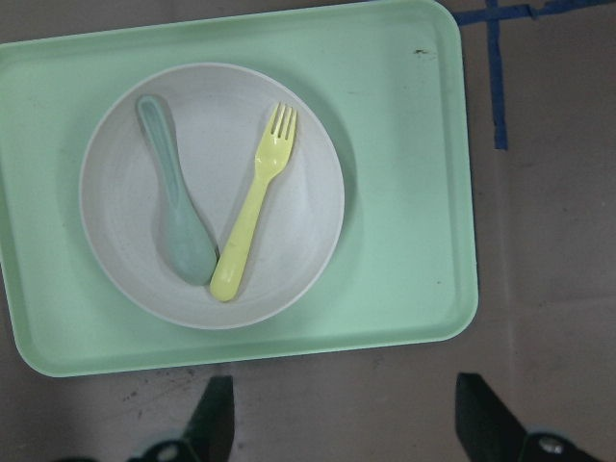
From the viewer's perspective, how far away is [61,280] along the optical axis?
1.187 feet

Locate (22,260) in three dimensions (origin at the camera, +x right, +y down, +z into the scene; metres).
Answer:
(-0.232, 0.023, 0.360)

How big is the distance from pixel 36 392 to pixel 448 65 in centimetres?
42.8

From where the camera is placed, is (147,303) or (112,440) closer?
(147,303)

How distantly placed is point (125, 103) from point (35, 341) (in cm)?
21.0

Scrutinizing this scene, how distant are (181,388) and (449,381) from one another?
8.88 inches

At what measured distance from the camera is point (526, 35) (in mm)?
344

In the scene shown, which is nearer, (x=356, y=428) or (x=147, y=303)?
(x=147, y=303)

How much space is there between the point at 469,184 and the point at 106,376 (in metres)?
0.337

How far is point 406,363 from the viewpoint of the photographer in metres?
0.374

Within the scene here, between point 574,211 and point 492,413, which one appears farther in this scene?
point 574,211

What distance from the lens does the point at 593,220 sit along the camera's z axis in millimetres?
360

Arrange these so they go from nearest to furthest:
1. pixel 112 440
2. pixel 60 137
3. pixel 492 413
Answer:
pixel 492 413 → pixel 60 137 → pixel 112 440

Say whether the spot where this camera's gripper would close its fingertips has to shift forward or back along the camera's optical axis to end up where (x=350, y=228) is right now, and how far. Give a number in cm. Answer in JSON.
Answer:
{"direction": "forward", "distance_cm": 19.9}

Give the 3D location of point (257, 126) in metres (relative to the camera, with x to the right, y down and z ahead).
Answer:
(-0.041, -0.083, 0.349)

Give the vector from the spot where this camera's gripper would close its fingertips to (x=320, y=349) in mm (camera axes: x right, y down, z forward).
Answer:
(-4, 38, 205)

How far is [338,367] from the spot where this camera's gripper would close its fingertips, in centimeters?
22.0

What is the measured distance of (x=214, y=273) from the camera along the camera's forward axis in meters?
0.357

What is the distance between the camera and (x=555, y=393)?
0.379 m

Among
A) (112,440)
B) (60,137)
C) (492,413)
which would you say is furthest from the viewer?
(112,440)

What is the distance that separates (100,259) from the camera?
1.111 ft

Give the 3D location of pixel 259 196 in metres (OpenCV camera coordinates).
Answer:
(-0.039, -0.028, 0.347)

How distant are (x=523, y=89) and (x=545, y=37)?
4.2 centimetres

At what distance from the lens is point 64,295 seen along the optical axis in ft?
1.192

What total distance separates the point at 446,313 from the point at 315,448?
16.0cm

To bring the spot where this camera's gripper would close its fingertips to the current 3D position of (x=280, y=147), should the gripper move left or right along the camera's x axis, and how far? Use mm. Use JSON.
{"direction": "left", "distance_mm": 34}

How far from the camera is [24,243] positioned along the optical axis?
0.359 metres
